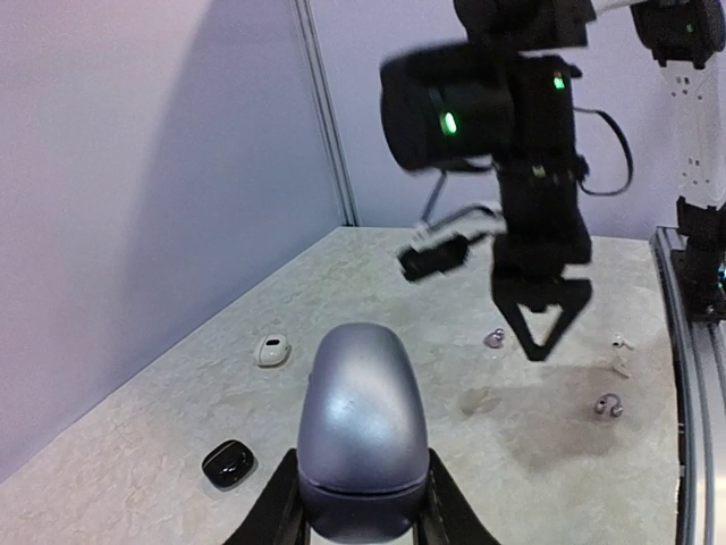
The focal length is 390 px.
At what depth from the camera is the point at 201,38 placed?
0.593 metres

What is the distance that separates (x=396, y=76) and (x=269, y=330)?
0.470 metres

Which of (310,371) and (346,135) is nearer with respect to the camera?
(310,371)

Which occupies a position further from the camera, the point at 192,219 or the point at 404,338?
the point at 192,219

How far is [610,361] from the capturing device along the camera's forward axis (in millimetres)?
364

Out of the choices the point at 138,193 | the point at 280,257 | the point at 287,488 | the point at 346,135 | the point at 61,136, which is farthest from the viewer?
the point at 346,135

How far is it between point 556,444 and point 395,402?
0.311 m

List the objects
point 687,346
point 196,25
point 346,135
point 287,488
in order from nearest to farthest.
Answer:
point 287,488 < point 687,346 < point 196,25 < point 346,135

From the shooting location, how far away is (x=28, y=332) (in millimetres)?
403

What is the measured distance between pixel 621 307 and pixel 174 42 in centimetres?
82.5

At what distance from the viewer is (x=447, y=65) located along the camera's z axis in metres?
0.181

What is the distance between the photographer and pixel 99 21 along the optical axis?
42.8 cm

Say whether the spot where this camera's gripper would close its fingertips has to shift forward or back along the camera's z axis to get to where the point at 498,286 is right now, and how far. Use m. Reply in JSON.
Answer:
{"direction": "forward", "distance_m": 0.142}

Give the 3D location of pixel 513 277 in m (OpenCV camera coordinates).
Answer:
(0.097, 0.007, 0.231)

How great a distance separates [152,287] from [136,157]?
216 mm

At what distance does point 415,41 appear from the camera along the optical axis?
0.704m

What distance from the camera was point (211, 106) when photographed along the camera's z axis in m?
0.639

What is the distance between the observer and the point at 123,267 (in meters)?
0.532

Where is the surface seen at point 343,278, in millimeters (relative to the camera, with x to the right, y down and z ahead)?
(-30, 22, 694)

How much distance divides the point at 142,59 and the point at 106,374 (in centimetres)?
51.7

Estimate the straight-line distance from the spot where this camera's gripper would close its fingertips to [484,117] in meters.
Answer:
0.173

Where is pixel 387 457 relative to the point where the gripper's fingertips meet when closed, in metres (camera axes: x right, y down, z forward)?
(0.005, -0.017, -0.027)

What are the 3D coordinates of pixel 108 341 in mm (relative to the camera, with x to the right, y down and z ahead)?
(-396, 117, 512)

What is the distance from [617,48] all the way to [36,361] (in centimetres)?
106.2

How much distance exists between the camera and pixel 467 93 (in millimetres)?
181

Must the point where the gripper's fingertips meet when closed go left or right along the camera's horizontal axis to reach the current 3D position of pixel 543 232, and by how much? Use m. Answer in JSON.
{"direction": "right", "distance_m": 0.117}
